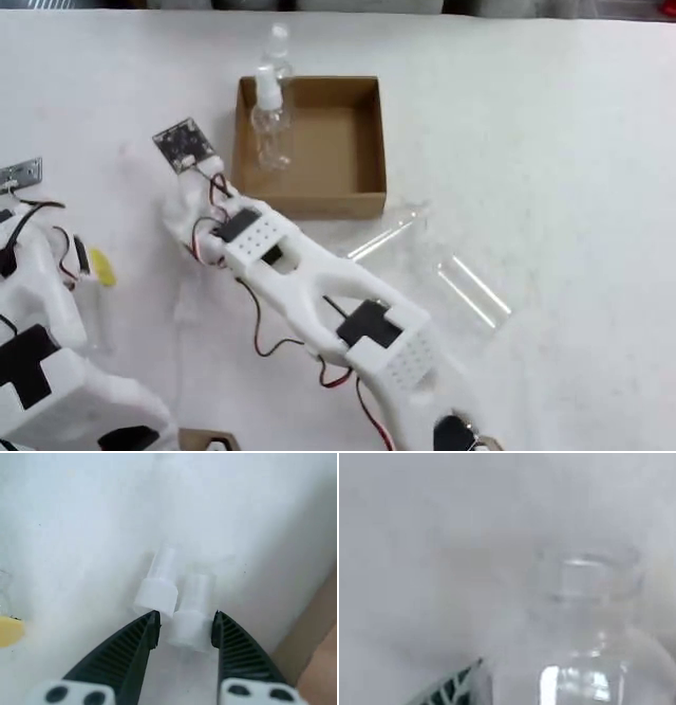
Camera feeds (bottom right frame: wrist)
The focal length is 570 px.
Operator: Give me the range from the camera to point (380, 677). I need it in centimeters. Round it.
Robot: Roughly 14cm.
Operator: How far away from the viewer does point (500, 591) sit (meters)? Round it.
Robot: 0.13m from the camera.
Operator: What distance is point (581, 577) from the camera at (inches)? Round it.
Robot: 5in, roughly.
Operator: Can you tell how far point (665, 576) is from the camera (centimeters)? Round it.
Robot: Looks like 12cm.
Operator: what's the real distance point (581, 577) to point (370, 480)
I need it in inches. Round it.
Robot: I'd say 2in.
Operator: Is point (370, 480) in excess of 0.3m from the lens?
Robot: No
